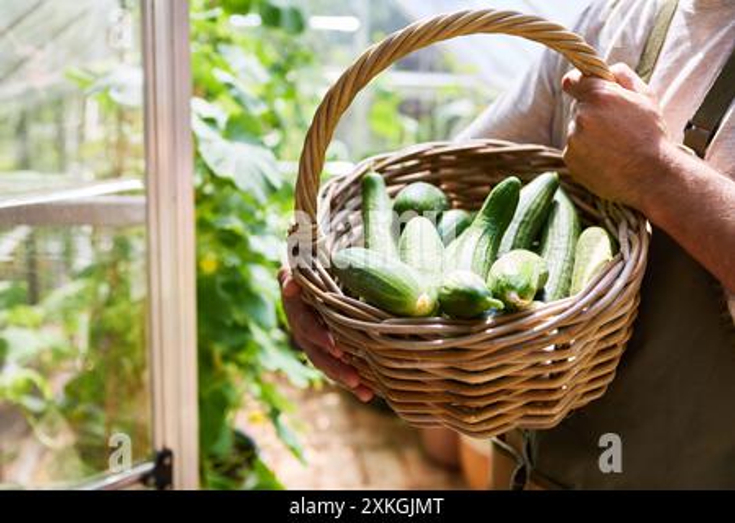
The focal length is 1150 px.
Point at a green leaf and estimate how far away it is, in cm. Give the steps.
Location: (242, 165)
Edge pixels: (200, 143), (280, 187)
Span in pixels = √((280 - 200)² + (187 - 143)²) = 91 px
True span ≈ 13.8 cm
Distance from the camera = focal length × true span / span in pixels = 1150 × 13.8 / 91 = 174.4 cm
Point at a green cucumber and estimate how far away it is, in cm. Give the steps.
Location: (559, 245)
Edge pixels: (556, 299), (562, 190)
Span in pixels = √((562 - 556)² + (299 - 190)²) = 109 px
True span ≈ 11.0 cm
Distance from the camera = focal length × true span / span in pixels = 1150 × 11.0 / 109 = 116.1 cm
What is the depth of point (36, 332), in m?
1.684
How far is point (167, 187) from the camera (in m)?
1.518
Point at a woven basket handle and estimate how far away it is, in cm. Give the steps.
Location: (417, 43)
Edge pixels: (306, 138), (554, 23)
Span in pixels = √((554 - 306)² + (138 - 23)²) = 273 px
True span ≈ 25.6 cm
Distance from the camera = focal length × true span / span in pixels = 1150 × 25.6 / 273 = 107.8 cm
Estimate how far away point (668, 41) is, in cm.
121.3
